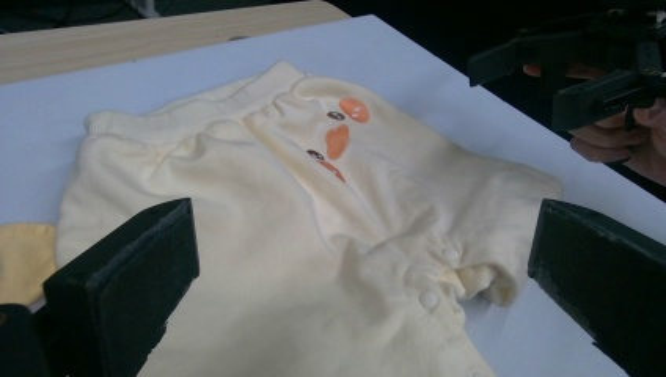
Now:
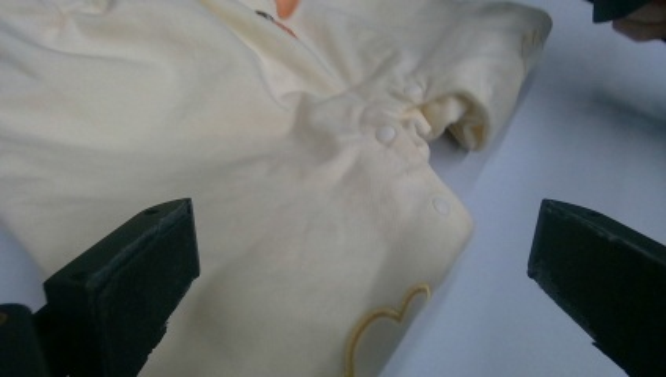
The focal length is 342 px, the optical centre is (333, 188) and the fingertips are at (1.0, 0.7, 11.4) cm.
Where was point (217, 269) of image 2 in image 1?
out of view
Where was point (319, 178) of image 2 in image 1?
[369, 338]
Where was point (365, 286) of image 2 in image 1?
out of view
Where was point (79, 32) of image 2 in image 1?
[170, 172]
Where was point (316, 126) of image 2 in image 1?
[364, 280]
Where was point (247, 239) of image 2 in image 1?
out of view
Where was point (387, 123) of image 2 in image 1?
[429, 288]
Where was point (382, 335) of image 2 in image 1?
out of view
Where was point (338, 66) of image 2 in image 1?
[379, 211]
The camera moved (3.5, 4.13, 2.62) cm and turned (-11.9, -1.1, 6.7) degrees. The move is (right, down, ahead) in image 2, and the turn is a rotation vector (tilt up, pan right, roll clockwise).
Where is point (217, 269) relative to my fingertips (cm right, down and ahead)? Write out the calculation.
Match in image 1: out of view, so can't triangulate
Estimated depth ≈ 12.6 cm
Right of the camera = (x - centre x) · depth / focal length = (217 - 333) · 12.6 / 342 = -4.3 cm
Down from the camera = (y - centre y) · depth / focal length = (269 - 188) · 12.6 / 342 = 3.0 cm
Offset = (right, down, depth) - fingertips = (-4.3, 3.0, 12.6) - (1.0, 0.7, 11.4) = (-5.3, 2.3, 1.2) cm
If I closed now, would that point be between the fingertips? no
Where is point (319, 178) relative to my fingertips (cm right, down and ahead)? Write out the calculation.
Match in image 1: (369, 338)
Lens distortion: small
Without the rotation = (369, 338) rotated by (11.9, 1.1, -6.7) degrees = (385, 255)
Parallax in y = 255 - 178 = 77 px
Pixels from centre = 255 - 188 = 67 px
Depth = (focal length · move down - pixels from centre · move ahead) / parallax = (342 · 4.13 - 67 · 2.62) / 77 = (1412.46 - 175.54) / 77 = 1236.92 / 77 = 16.1 cm
Right of the camera = (x - centre x) · depth / focal length = (319 - 333) · 16.1 / 342 = -0.7 cm
Down from the camera = (y - centre y) · depth / focal length = (178 - 188) · 16.1 / 342 = -0.5 cm
Offset = (right, down, depth) - fingertips = (-0.7, -0.5, 16.1) - (1.0, 0.7, 11.4) = (-1.7, -1.2, 4.7) cm
If I closed now, would that point be between the fingertips? no
